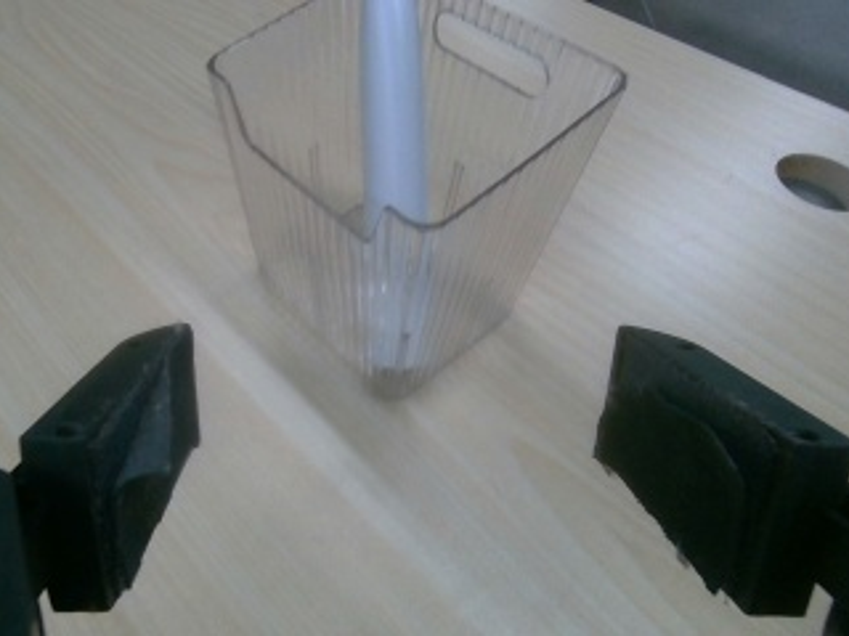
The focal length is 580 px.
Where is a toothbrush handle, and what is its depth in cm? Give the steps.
Location: (393, 120)
Opposite edges: (362, 111), (423, 111)
Size in the image = 423 - 362 = 61 px
Physical size ≈ 2.2 cm
Depth = focal length · physical size / size in the image = 580 · 2.2 / 61 = 20.9 cm
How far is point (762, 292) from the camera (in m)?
0.277
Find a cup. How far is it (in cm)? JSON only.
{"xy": [449, 250], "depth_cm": 16.8}
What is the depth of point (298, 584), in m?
0.198
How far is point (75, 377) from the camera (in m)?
0.242
